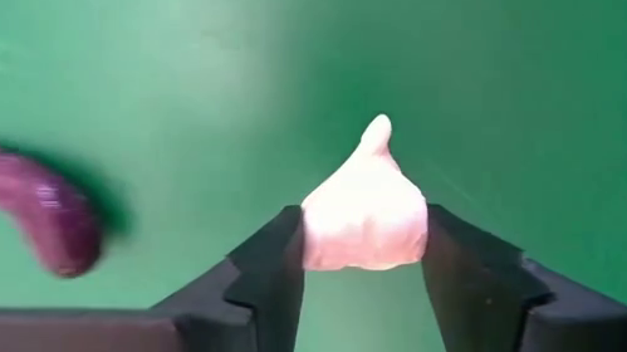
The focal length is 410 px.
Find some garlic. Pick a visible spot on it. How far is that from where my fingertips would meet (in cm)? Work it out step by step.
Where the fingertips would meet: pixel (361, 230), depth ≈ 11.0 cm
Garlic: pixel (366, 205), depth ≈ 9.7 cm
Forward = object depth − fingertip depth = 9.7 − 11.0 = -1.3 cm
Right of the fingertips ≈ 0.0 cm
Down from the fingertips ≈ -0.8 cm
Straight-line distance = √(forward² + right² + down²) = √((-1.3)² + 0.0² + (-0.8)²) = 1.5 cm
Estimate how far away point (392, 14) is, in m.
0.136
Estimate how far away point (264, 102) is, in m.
0.139
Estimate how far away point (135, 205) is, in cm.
14.3
